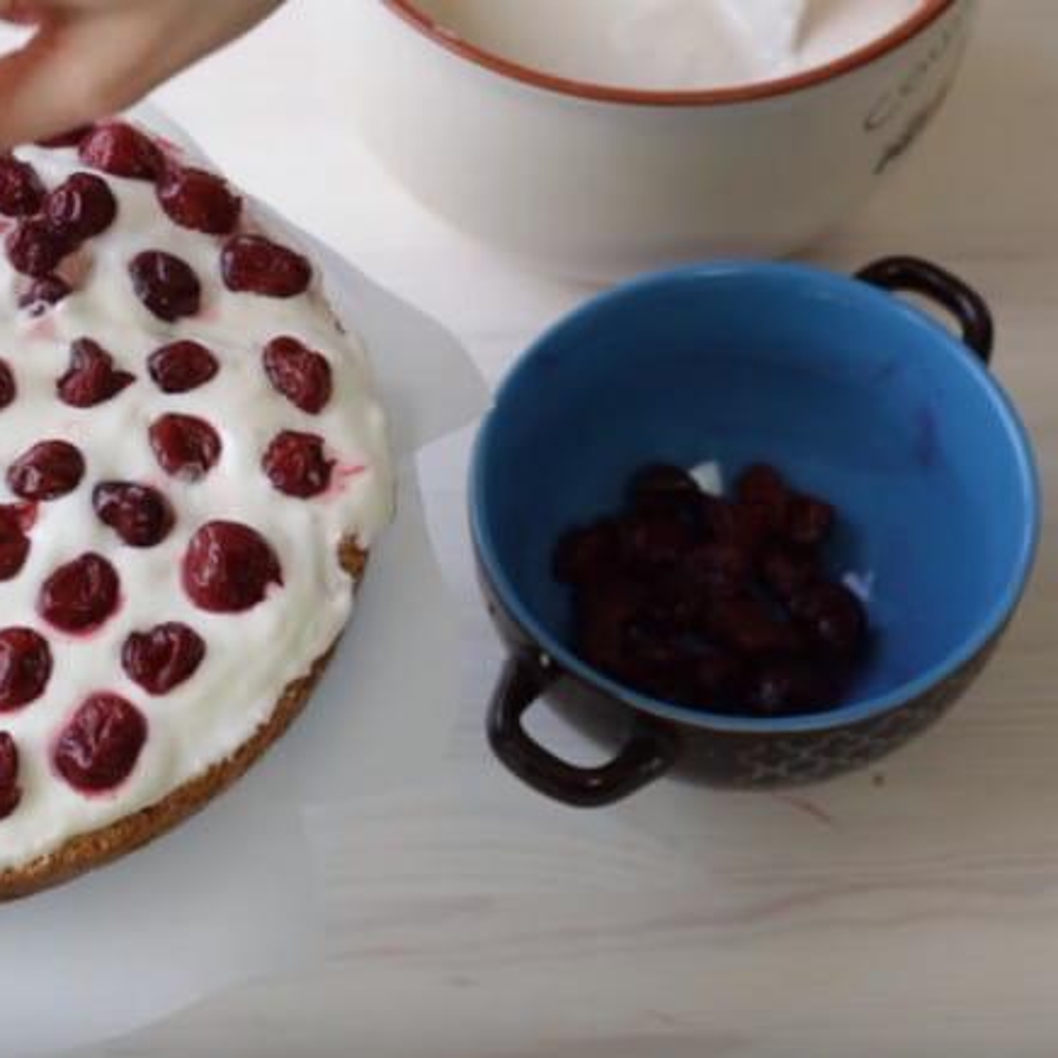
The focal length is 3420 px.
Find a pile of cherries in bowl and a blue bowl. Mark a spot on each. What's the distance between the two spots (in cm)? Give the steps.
Pile of cherries in bowl: pixel (717, 595), depth: about 83.1 cm
Blue bowl: pixel (738, 413), depth: about 87.2 cm
Offset across the image: about 4.7 cm
Depth offset = 87.2 - 83.1 = 4.1 cm
Total distance = sqrt(offset across the image^2 + depth offset^2) = sqrt(4.7^2 + 4.1^2) = 6.2 cm
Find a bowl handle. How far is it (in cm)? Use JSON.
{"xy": [561, 772], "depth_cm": 77.1}
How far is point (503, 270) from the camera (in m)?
0.901
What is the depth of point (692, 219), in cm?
84.2
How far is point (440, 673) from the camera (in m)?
0.817
